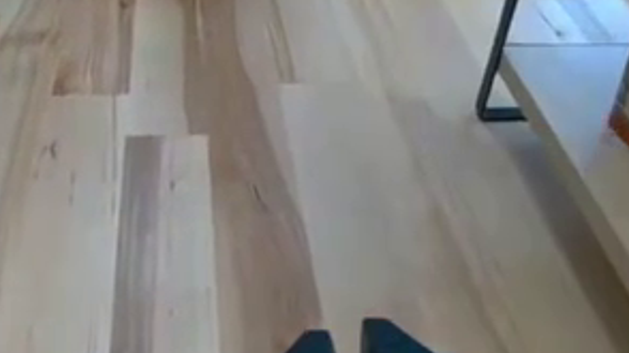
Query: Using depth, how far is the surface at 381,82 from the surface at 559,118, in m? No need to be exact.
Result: Approximately 0.13 metres
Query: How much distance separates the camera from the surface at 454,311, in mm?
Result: Approximately 305 millimetres
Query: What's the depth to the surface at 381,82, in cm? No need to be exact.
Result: Approximately 44 centimetres
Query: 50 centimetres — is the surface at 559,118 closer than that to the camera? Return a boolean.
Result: True
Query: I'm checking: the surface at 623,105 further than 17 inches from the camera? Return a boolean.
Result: False
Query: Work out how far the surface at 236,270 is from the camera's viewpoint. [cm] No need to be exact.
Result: Approximately 31 centimetres
